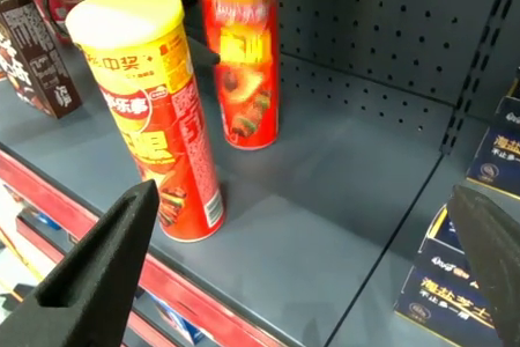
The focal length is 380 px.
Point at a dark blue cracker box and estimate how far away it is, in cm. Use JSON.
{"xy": [440, 302], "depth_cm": 28.4}
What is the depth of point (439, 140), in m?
0.462
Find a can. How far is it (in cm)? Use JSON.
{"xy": [240, 19], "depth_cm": 35.3}
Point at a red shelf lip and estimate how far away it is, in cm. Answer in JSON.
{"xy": [238, 337], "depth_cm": 33.8}
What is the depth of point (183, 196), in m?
0.331
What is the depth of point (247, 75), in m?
0.393
